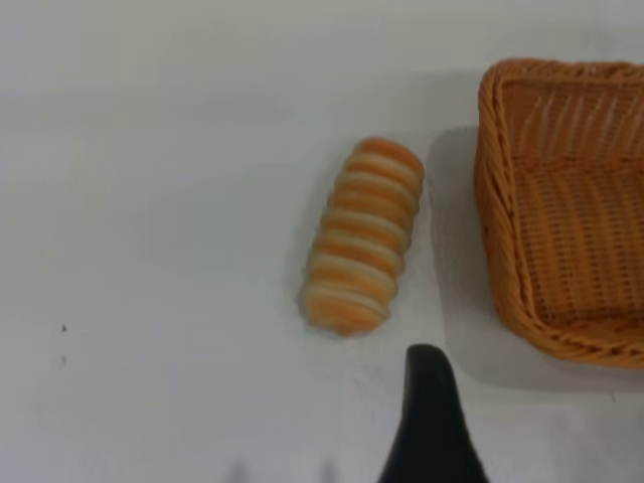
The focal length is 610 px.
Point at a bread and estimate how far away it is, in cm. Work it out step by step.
Location: (356, 262)
Endpoints: (320, 224), (406, 249)
Span in the image = √((406 − 320)² + (249 − 224)²) = 90 px
Physical span ≈ 6.1 cm
Depth = focal length × physical span ÷ span in the image = 610 × 6.1 ÷ 90 = 41.3 cm
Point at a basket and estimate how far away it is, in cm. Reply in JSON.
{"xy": [559, 166], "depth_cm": 48.7}
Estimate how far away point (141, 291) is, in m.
0.416
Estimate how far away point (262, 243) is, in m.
0.441
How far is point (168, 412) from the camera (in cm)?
38.9
